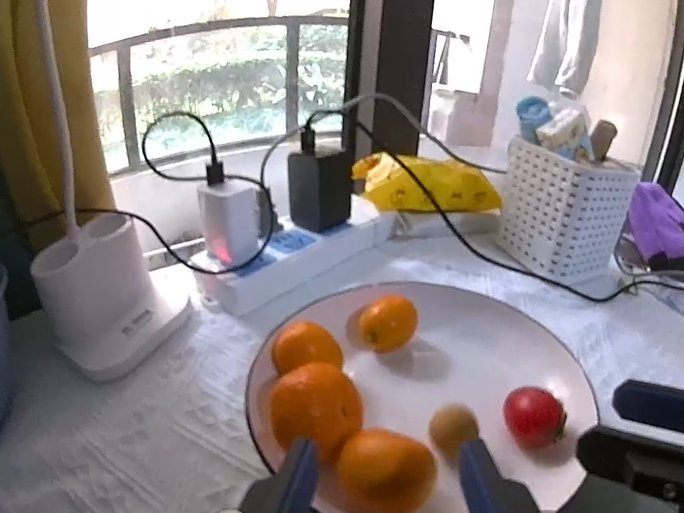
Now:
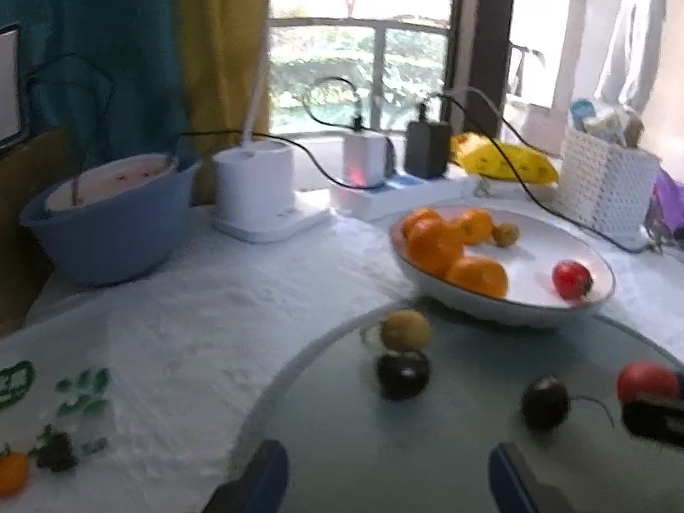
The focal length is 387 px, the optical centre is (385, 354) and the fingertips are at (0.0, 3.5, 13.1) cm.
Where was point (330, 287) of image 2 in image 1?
[179, 472]
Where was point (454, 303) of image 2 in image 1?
out of view
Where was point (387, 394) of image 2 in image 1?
out of view
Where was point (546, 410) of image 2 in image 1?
out of view
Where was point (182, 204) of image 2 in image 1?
[0, 352]
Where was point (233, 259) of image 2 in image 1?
[71, 419]
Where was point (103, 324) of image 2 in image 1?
out of view
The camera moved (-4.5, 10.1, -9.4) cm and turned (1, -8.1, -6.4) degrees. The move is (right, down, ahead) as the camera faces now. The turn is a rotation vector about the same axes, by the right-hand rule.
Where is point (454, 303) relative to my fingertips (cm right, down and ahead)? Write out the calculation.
Same point in image 1: out of view, so can't triangulate
Depth ~ 23.0 cm
Right of the camera = (x - centre x) * depth / focal length = (454 - 385) * 23.0 / 387 = 4.1 cm
Down from the camera = (y - centre y) * depth / focal length = (303 - 354) * 23.0 / 387 = -3.0 cm
Offset = (right, down, depth) - fingertips = (4.1, -3.0, 23.0) - (0.0, 3.5, 13.1) = (4.1, -6.5, 9.9) cm
Between the fingers? no
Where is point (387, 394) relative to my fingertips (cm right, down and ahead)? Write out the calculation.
Same point in image 1: out of view, so can't triangulate
Depth ~ 19.7 cm
Right of the camera = (x - centre x) * depth / focal length = (387 - 385) * 19.7 / 387 = 0.1 cm
Down from the camera = (y - centre y) * depth / focal length = (394 - 354) * 19.7 / 387 = 2.0 cm
Offset = (right, down, depth) - fingertips = (0.1, 2.0, 19.7) - (0.0, 3.5, 13.1) = (0.1, -1.5, 6.6) cm
Between the fingers? no
